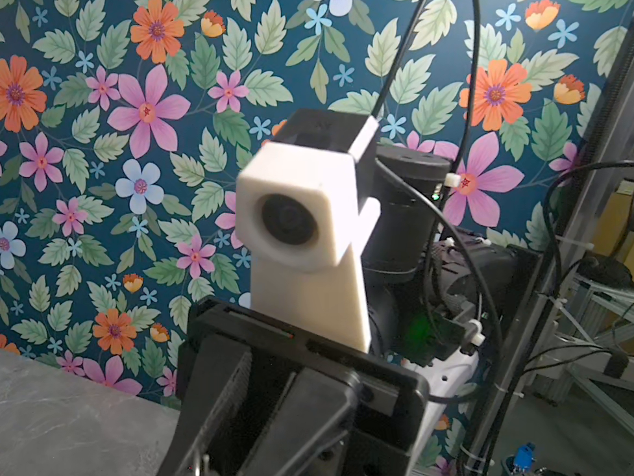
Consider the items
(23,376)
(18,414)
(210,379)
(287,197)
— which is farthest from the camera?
(23,376)

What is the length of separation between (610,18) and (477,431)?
1.877 ft

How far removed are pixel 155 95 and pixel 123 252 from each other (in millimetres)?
263

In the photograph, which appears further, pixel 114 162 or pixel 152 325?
pixel 152 325

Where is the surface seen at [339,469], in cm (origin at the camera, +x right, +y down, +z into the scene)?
(0.5, 7.0, 14.6)

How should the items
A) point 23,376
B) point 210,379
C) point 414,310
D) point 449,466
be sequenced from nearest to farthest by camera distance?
1. point 210,379
2. point 414,310
3. point 23,376
4. point 449,466

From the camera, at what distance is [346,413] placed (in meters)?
0.156

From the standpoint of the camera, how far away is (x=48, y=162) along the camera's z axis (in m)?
0.686

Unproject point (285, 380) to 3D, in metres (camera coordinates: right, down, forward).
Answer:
(-0.014, 0.053, 0.173)

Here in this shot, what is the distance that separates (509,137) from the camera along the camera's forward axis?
2.364 ft

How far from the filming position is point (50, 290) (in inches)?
28.88

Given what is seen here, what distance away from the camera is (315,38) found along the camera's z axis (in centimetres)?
67.2

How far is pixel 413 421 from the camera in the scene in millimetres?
176

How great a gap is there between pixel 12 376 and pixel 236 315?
0.677 m

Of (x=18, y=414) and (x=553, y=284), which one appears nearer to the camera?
(x=18, y=414)

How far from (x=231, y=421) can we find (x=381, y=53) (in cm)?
61.6

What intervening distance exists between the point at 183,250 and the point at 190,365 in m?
0.575

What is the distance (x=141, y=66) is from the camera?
66.2cm

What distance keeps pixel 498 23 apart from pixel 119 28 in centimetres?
54.9

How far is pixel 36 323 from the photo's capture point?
745mm

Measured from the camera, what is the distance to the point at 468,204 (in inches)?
29.05

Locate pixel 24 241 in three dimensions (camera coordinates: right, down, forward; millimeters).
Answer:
(-550, 5, 712)

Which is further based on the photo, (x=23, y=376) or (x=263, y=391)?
(x=23, y=376)
